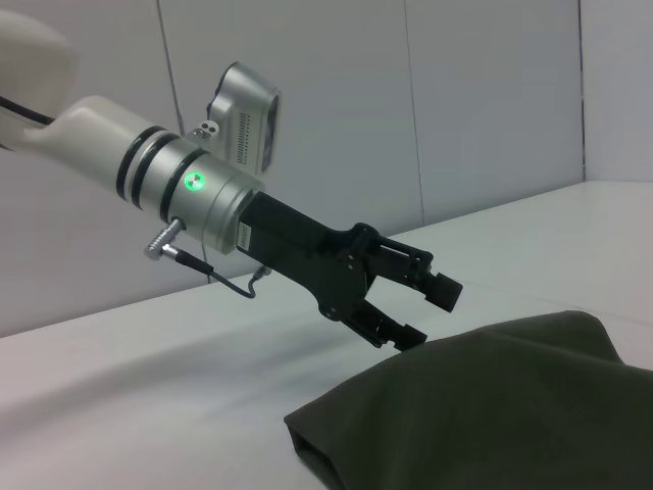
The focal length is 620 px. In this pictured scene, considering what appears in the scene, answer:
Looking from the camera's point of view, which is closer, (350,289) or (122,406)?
(350,289)

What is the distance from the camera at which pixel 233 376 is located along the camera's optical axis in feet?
1.75

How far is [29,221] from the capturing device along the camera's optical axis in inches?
28.71

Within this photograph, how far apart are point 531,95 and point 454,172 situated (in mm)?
214

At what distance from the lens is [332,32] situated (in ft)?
2.95

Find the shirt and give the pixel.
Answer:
[490,409]

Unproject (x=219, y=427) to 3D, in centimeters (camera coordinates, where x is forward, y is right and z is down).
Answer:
(44.7, -8.1, 13.0)

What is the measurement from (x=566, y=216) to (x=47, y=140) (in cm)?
77.3

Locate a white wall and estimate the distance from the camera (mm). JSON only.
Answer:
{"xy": [480, 92], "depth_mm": 1066}

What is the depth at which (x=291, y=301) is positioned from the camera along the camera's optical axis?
72.1 cm

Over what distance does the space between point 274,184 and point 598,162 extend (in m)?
0.67

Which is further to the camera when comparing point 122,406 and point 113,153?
point 122,406

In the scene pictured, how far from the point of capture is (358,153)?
958 mm

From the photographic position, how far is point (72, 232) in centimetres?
75.7

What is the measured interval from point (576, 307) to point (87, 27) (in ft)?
2.04

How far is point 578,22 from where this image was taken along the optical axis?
1148 millimetres

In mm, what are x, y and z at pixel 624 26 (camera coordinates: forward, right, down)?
(1081, 506, -381)

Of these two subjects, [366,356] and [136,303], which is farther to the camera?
[136,303]

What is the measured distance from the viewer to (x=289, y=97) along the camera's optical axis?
0.88 m
